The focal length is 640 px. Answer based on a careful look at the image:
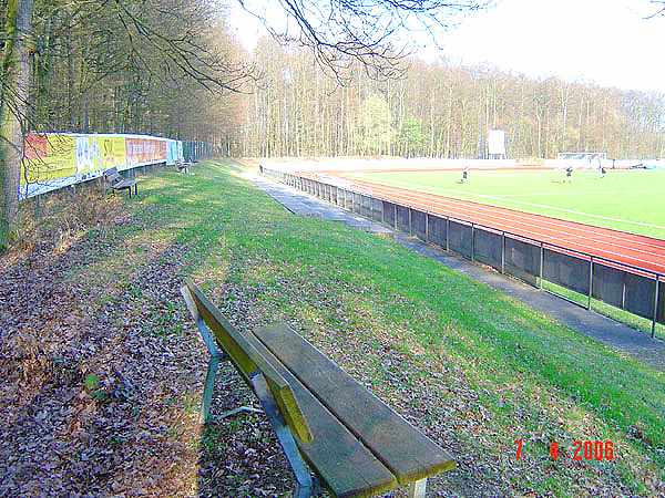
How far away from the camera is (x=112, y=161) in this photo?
21.0m

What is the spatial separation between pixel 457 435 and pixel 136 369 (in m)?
2.90

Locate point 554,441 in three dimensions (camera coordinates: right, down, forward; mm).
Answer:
(2079, 1799, 5977)

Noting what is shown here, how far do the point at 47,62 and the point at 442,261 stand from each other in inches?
478

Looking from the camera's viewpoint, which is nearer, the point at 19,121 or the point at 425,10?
the point at 425,10

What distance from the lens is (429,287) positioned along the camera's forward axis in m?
12.3

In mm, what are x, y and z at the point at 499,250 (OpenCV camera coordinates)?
(4659, 46, 17844)

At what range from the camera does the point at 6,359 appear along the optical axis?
594 cm

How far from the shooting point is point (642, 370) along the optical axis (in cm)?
977

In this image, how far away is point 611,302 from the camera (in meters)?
13.4

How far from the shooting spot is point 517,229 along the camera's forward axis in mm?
29609

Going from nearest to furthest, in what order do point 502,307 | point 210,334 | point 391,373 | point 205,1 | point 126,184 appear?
point 210,334 < point 391,373 < point 502,307 < point 126,184 < point 205,1

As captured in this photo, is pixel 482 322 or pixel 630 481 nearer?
pixel 630 481

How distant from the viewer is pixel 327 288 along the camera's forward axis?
382 inches

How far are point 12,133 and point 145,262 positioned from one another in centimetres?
333

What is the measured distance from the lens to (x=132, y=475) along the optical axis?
416cm

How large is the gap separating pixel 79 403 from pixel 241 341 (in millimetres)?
2158

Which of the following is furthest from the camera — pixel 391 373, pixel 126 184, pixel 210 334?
pixel 126 184

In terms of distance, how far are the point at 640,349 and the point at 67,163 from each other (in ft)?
42.1

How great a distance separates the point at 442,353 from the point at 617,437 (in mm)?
2110

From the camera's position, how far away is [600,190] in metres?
55.1

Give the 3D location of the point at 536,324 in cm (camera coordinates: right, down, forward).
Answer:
(366, 136, 1142)

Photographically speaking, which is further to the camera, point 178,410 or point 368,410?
point 178,410
